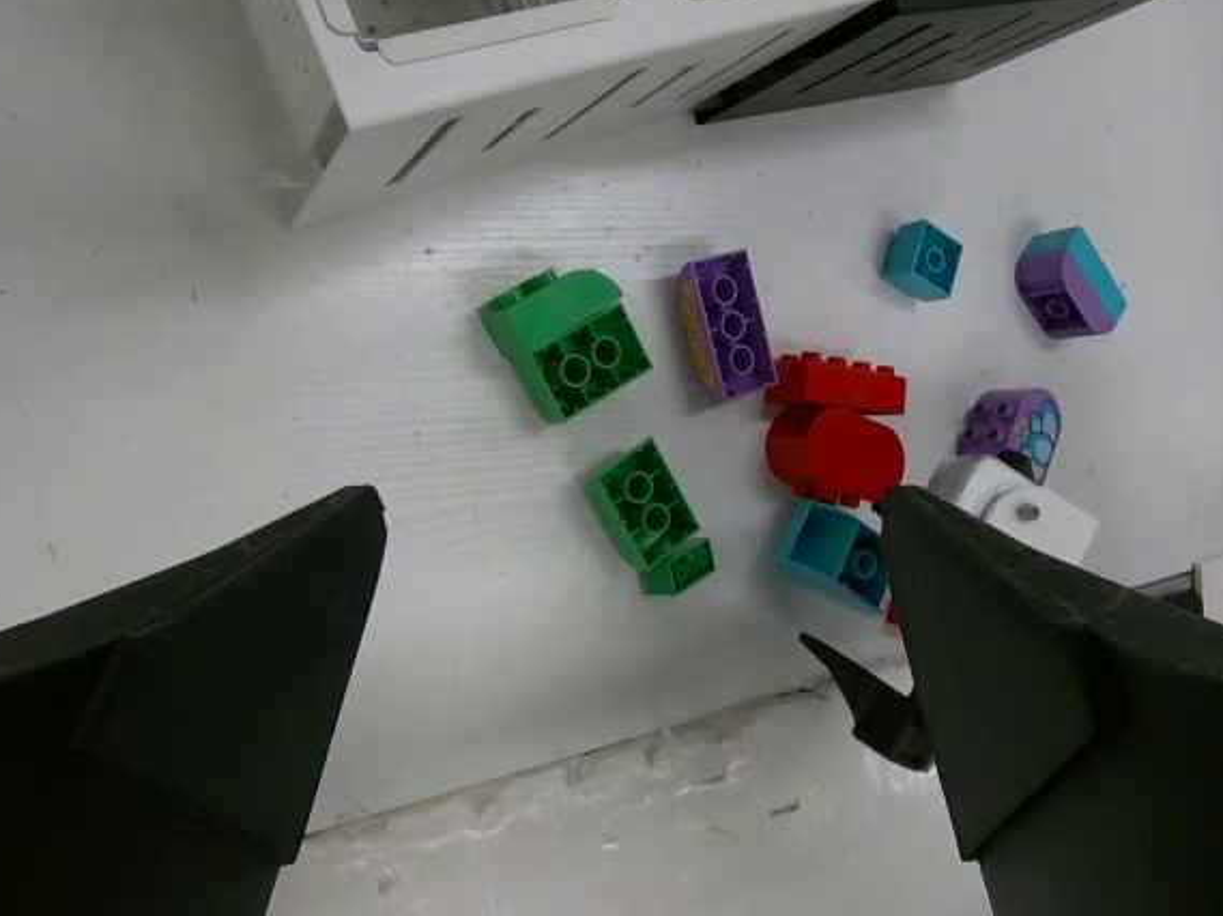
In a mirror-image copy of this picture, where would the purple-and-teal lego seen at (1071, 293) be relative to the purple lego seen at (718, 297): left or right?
Left.
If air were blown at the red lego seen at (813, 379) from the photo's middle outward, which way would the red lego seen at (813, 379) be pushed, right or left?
Right.
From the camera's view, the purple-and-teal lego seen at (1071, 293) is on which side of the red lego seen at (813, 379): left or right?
Right.
